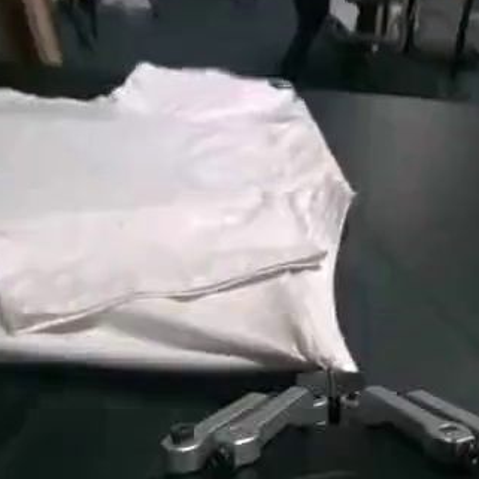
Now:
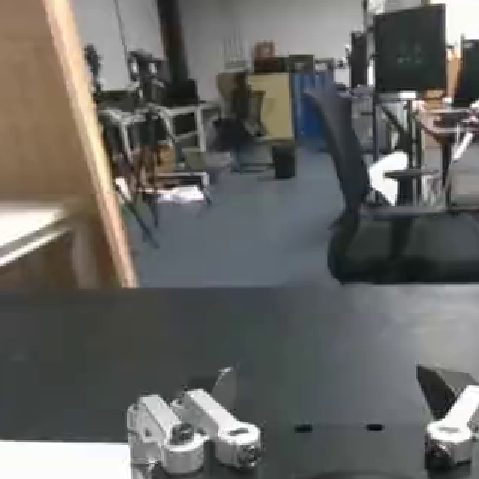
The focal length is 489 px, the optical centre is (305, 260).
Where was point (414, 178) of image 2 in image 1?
[377, 5]
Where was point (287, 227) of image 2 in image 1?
[239, 52]
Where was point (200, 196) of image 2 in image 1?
[147, 4]
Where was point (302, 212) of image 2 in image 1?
[257, 38]
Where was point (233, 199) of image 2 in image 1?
[183, 13]
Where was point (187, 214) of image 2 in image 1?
[130, 24]
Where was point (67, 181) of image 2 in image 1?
out of view
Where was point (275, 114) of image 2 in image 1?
out of view
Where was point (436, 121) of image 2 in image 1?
out of view
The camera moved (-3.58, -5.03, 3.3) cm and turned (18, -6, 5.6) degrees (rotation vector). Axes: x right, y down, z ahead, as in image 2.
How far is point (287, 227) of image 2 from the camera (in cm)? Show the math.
In image 1: (239, 52)
Lens distortion: small
Without the rotation = (239, 52) rotated by (-18, 6, -5.6) degrees = (283, 222)
Shift in y = 222 − 227 = -5 px, too small to triangulate
Depth ≈ 375.0 cm
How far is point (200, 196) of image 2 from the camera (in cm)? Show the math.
In image 1: (147, 4)
Lens distortion: small
Without the rotation = (147, 4) rotated by (-18, 6, -5.6) degrees = (200, 193)
Shift in y = 193 − 196 = -3 px, too small to triangulate
Depth ≈ 476.8 cm
